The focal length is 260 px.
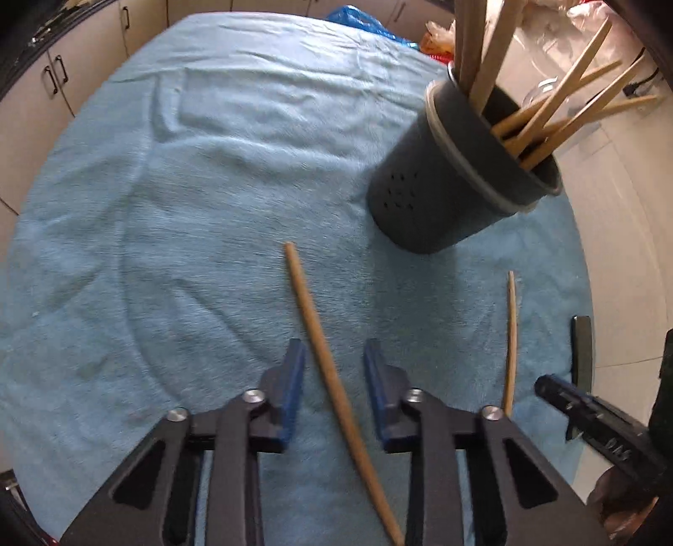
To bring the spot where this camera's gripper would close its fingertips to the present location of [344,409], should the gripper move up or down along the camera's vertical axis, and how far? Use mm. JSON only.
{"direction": "down", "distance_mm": 33}

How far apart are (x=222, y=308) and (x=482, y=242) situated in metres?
0.20

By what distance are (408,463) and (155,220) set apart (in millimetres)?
214

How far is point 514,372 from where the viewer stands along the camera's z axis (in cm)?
16.7

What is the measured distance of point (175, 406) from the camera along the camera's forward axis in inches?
4.07

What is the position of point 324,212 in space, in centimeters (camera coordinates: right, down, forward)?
(-0.6, -4.1, 15.5)

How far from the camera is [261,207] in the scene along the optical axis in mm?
144

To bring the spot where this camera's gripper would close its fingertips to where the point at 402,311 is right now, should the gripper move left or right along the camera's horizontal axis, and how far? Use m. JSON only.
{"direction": "right", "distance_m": 0.041}

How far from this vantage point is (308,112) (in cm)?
17.5

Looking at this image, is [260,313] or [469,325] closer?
[260,313]

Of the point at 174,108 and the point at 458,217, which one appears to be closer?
the point at 458,217

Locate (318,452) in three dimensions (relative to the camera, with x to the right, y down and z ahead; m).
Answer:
(-0.009, 0.094, 0.118)

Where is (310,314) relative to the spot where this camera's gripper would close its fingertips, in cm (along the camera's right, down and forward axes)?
(-1.2, -1.7, 0.3)

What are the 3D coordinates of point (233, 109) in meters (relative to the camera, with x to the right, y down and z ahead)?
(-0.079, -0.133, 0.158)

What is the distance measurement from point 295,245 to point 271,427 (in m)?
0.10

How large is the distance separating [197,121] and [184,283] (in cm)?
12.6

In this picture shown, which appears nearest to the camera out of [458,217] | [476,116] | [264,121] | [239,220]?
[476,116]

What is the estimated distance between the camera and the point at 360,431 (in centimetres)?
12.7

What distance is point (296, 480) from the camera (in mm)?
110

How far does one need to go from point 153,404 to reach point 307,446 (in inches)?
3.37

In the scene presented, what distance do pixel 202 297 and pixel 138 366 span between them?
0.05m

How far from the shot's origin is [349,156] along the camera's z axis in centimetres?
17.3

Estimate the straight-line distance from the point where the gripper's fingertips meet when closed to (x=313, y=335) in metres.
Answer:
0.01

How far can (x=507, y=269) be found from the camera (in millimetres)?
194

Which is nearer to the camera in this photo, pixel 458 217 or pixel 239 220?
pixel 458 217

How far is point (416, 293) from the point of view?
15.9 centimetres

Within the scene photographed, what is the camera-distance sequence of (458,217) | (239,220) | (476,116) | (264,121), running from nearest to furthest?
(476,116), (458,217), (239,220), (264,121)
